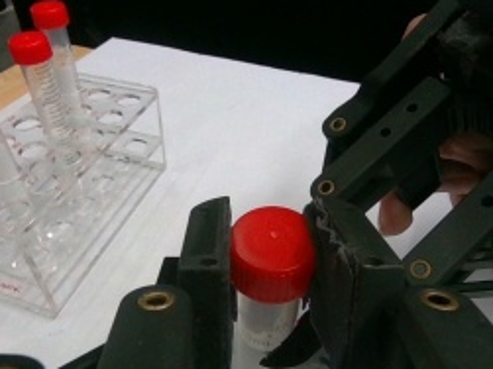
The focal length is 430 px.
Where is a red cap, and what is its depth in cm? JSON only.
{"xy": [273, 254], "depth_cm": 8.7}
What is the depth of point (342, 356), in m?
0.079
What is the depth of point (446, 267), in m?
0.100
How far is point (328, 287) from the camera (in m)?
0.084
